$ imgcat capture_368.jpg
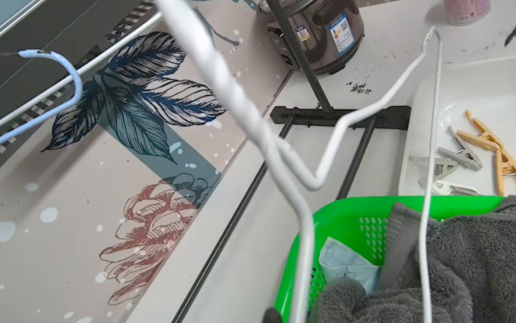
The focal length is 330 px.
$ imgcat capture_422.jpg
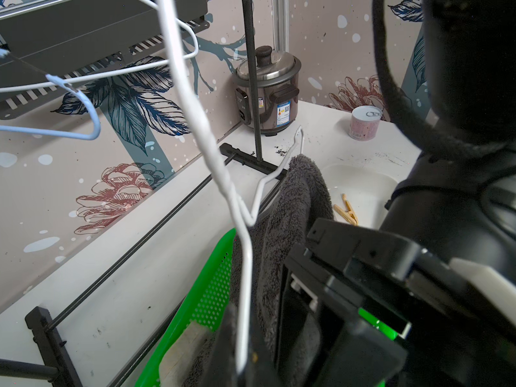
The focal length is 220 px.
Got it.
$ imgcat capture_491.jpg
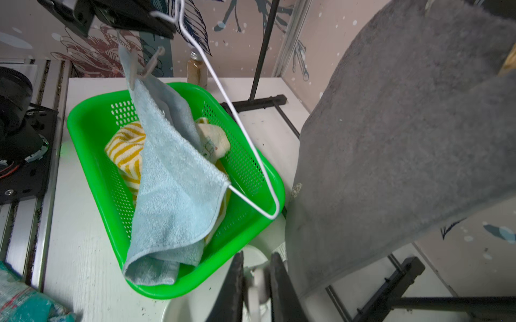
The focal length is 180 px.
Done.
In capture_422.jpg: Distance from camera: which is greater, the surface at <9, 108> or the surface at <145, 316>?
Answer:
surface at <145, 316>
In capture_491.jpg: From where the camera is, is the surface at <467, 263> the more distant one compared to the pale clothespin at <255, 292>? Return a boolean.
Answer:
True
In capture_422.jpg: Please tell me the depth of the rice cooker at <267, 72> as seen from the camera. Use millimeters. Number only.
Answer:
604
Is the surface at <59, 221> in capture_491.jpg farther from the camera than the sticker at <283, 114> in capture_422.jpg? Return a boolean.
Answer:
False
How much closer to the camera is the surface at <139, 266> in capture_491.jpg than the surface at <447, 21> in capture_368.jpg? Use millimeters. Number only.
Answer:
397
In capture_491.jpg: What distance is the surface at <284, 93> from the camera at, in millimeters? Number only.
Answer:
739
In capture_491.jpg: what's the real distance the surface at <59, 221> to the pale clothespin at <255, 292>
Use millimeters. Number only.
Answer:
402
